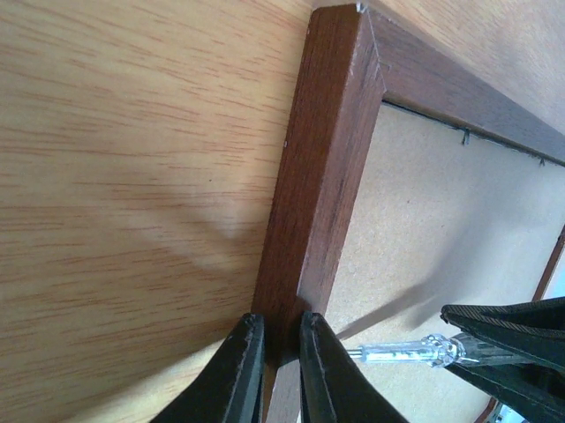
Question: How far away does the spot at pixel (152, 226) sit from the point where this was shot (cm)?
Answer: 7.2 cm

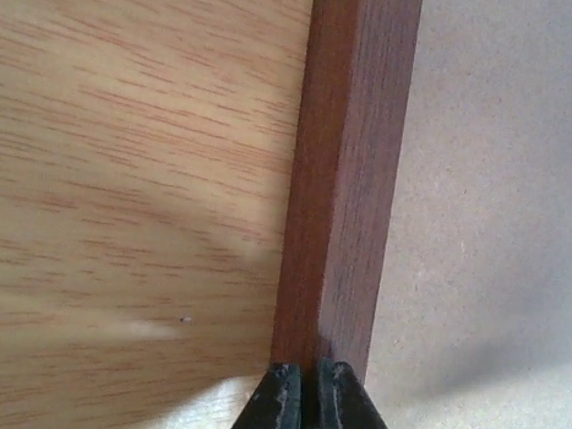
Question: How far away does the spot at pixel (23, 194) sit from the point where this was shot (cm)?
Answer: 7.6 cm

